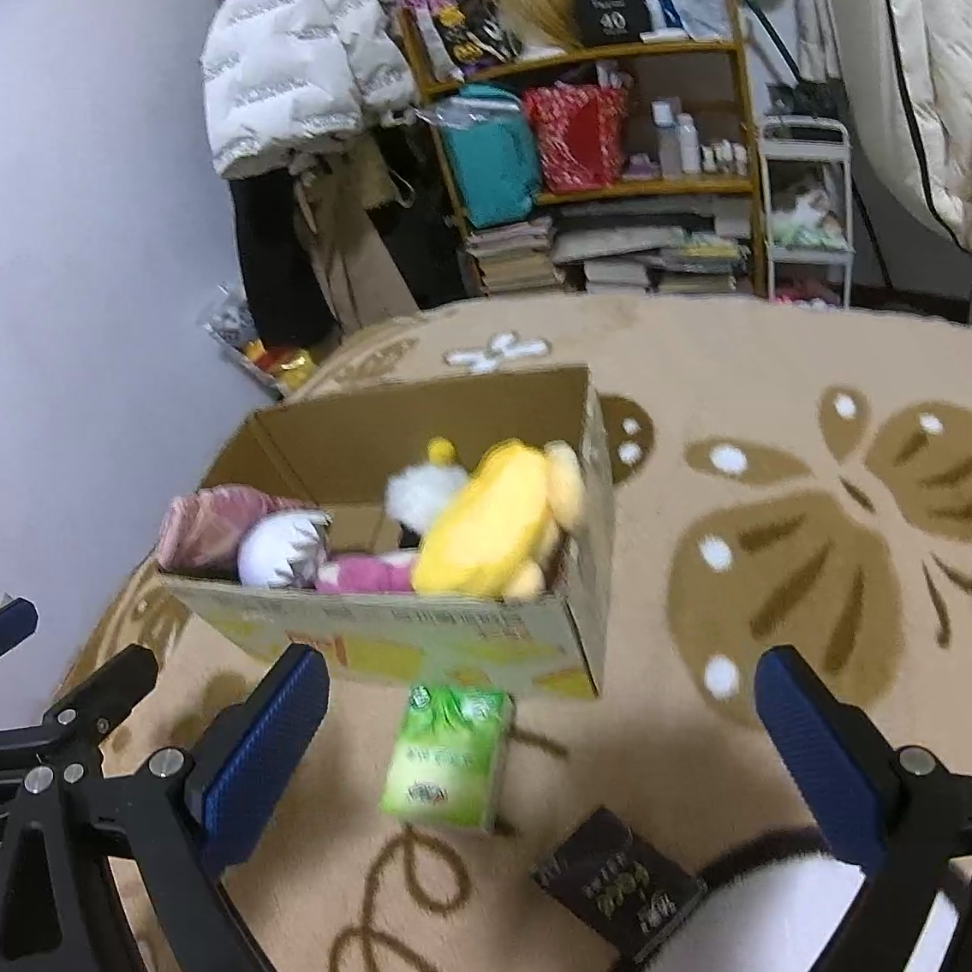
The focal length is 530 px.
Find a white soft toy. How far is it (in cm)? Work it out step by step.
Location: (422, 490)
Edges: (396, 520), (454, 448)
Apparent size = √((454 − 396)² + (520 − 448)²) = 92 px
Real size ≈ 5.8 cm
Depth = focal length × real size ÷ apparent size = 530 × 5.8 ÷ 92 = 33.4 cm
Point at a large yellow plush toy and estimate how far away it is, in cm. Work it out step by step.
Location: (493, 539)
Edges: (467, 594), (544, 447)
Apparent size = √((544 − 467)² + (594 − 447)²) = 166 px
Real size ≈ 6.6 cm
Depth = focal length × real size ÷ apparent size = 530 × 6.6 ÷ 166 = 21.1 cm
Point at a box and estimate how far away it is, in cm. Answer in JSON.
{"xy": [331, 451], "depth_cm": 35.9}
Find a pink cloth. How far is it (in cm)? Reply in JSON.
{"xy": [203, 528], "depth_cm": 25.8}
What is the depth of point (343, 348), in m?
0.704
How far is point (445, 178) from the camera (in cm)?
106.8
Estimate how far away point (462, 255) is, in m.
1.200
